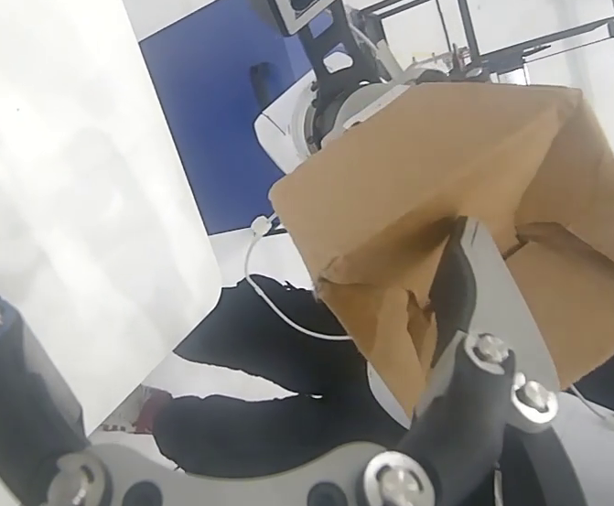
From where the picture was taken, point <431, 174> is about 0.128 metres away.
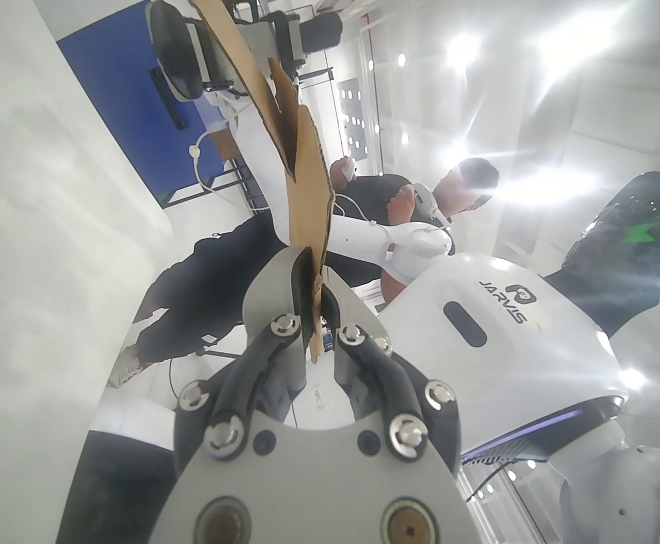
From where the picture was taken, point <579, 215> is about 3.378 metres away.
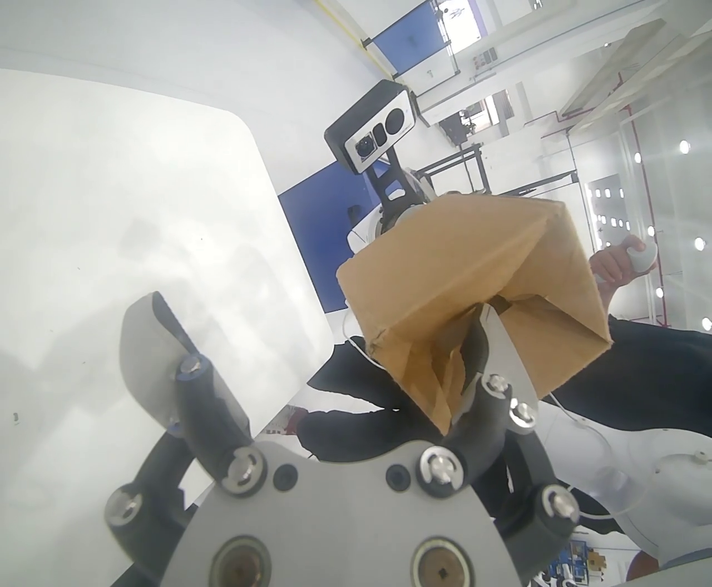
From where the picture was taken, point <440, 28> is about 3.656 metres away.
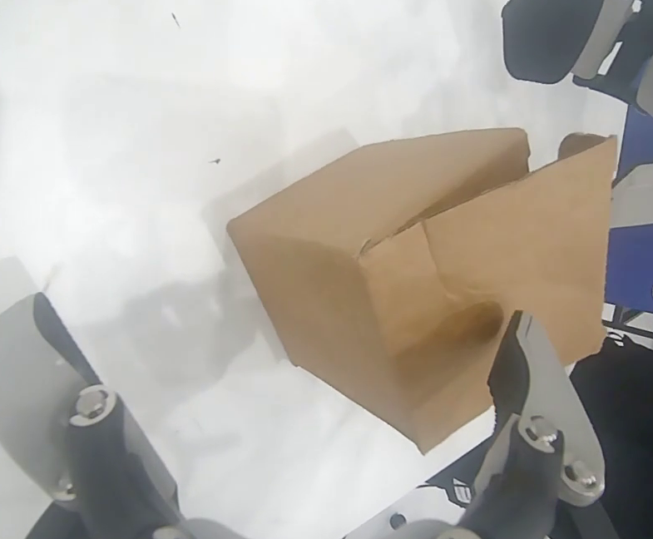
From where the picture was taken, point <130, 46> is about 0.127 metres away.
